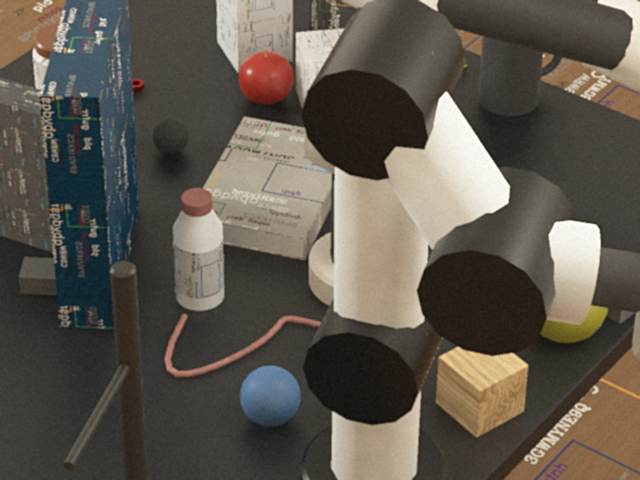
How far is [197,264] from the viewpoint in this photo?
207.3cm

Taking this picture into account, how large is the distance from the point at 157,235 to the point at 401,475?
473 mm

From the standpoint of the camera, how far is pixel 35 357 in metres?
2.05

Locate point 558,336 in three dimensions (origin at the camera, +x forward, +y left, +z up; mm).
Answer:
(2046, -232, -94)

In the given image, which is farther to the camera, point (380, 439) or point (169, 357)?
point (169, 357)

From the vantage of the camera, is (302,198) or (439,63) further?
(302,198)

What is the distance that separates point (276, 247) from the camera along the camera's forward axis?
217.8 centimetres

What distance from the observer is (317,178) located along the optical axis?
223.9 cm

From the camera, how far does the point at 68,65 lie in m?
1.95

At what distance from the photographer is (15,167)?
6.990ft

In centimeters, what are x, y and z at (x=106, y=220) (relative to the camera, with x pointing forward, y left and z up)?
(200.0, 20.3, 1.9)

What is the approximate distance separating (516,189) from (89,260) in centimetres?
56.7

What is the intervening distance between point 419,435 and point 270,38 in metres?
0.67

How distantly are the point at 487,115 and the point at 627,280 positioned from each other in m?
0.80

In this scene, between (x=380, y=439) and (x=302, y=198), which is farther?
(x=302, y=198)

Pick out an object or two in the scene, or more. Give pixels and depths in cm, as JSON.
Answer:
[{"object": "bottle", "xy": [198, 252], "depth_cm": 206.4}, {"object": "block", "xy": [37, 276], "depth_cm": 211.6}]

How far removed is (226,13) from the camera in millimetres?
2432

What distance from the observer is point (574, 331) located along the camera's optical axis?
2.04 metres
